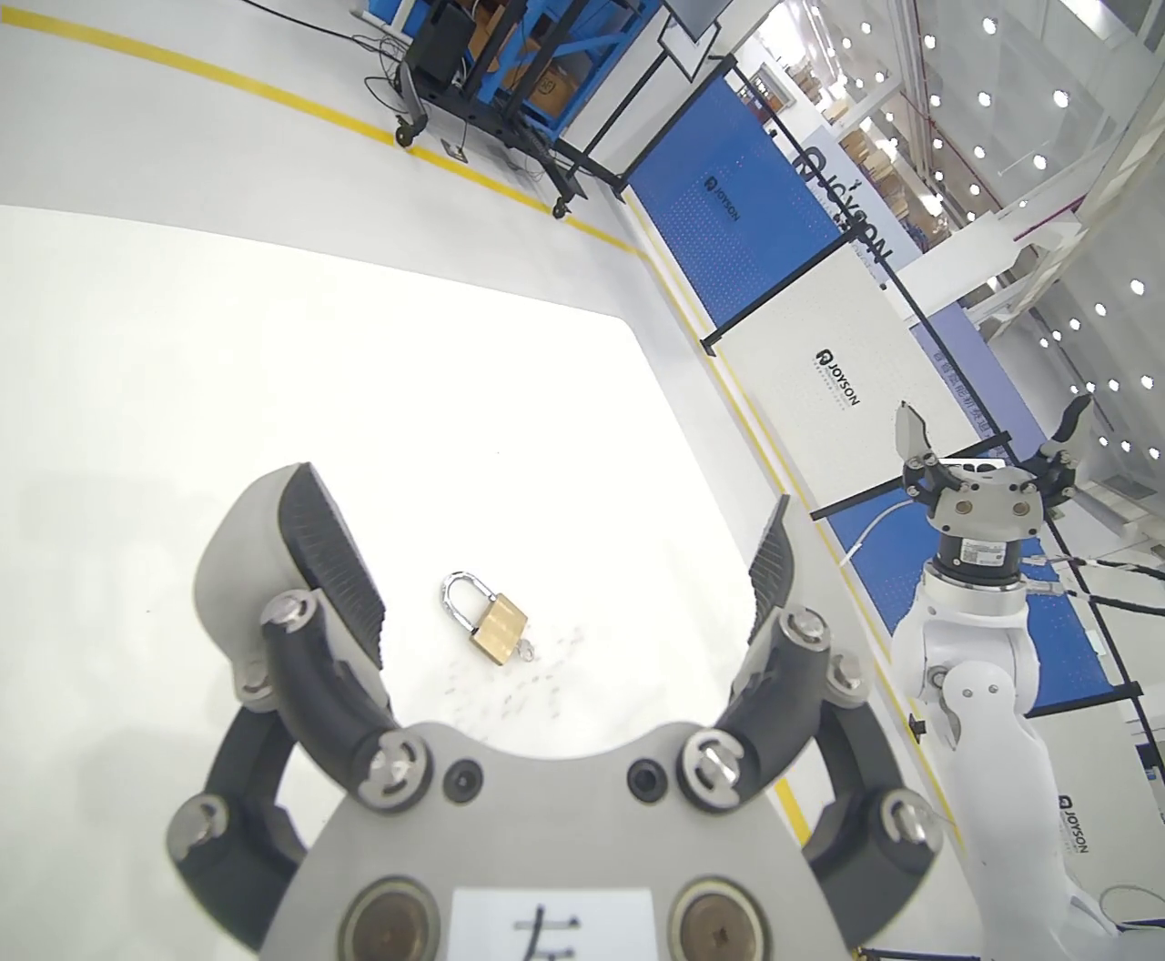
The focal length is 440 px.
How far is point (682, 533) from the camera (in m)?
0.59
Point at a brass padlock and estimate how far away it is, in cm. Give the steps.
Position in the image: (499, 629)
Endpoints: (447, 576), (531, 660)
Span in the image = sqrt((531 - 447)^2 + (660 - 576)^2) = 119 px
Physical span: about 9.8 cm
Depth = focal length * physical span / span in the image = 440 * 9.8 / 119 = 36.2 cm
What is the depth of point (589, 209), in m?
2.73
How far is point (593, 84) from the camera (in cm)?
245.3
